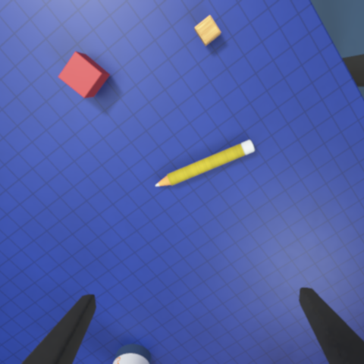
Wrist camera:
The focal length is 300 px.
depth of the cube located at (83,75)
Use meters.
0.279 m

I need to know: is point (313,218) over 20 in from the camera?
No

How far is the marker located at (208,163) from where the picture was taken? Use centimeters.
31.4 cm

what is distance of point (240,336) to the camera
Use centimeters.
39.8 cm

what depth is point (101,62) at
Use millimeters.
302 mm

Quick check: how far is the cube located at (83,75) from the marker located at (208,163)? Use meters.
0.143 m

